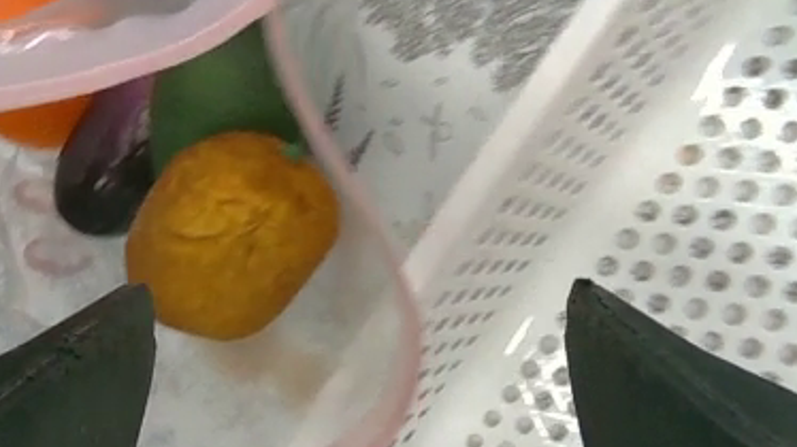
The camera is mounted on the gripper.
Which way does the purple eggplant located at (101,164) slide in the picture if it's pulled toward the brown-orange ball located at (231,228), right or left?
Right
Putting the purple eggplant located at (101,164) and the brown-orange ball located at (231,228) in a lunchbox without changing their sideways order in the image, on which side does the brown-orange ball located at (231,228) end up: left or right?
Right
